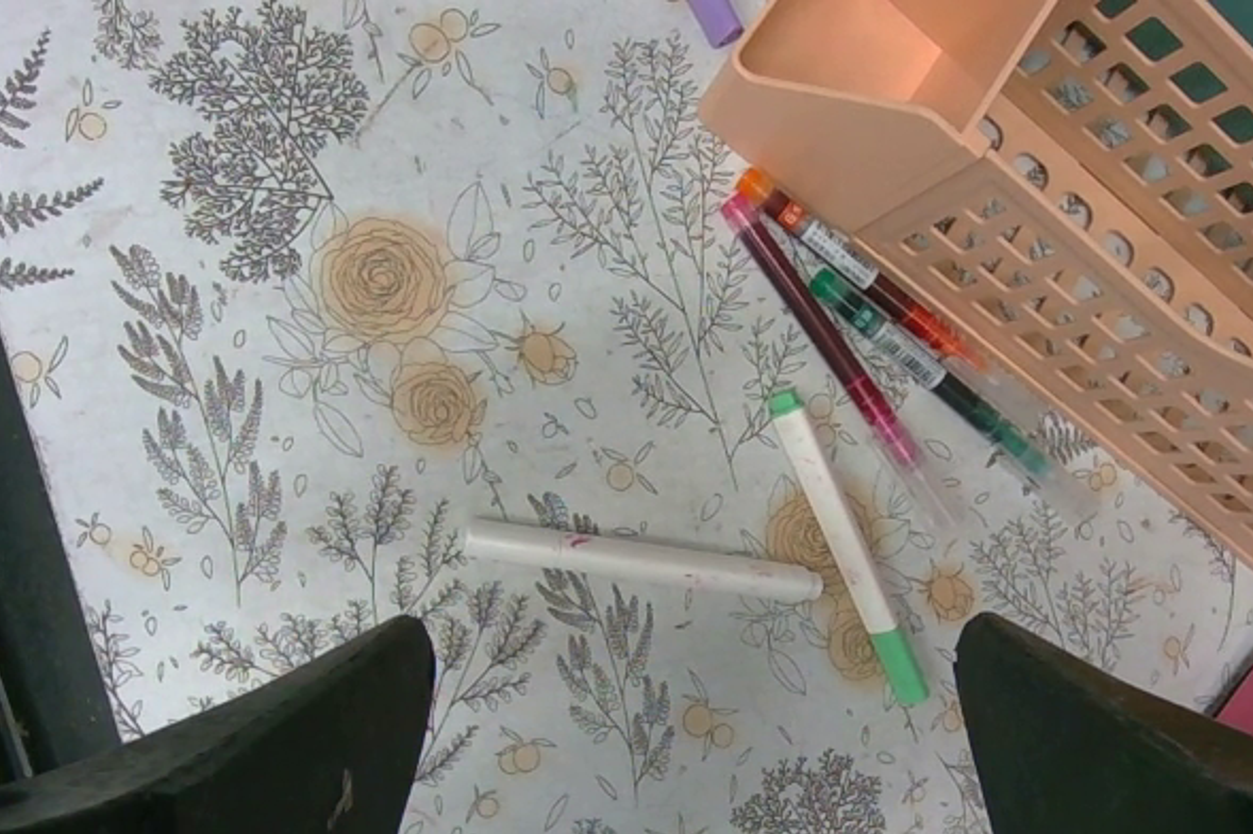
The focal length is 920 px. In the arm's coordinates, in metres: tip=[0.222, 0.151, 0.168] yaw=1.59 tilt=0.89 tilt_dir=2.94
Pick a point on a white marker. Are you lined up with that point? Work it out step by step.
White marker: pixel (518, 543)
Spot straight below the gripper: (573, 570)
Error right in the picture ≈ -0.018 m
Error up in the picture ≈ 0.009 m
Picture right, in the arm's axes = (cos(yaw), sin(yaw)) = (cos(1.59), sin(1.59)) = (-0.019, 1.000)
Picture up, in the arm's axes = (-sin(yaw), cos(yaw)) = (-1.000, -0.019)
Move = error right × picture right + error up × picture up = -0.018 × (-0.019, 1.000) + 0.009 × (-1.000, -0.019) = (-0.009, -0.018) m
Target = tip + move = (0.222, 0.151) + (-0.009, -0.018) = (0.213, 0.133) m
Distance to move = √((-0.009)² + (-0.018)²) = 0.02012 m
Lined up (within 0.02 m)? 0.02012 ≥ 0.02, so no
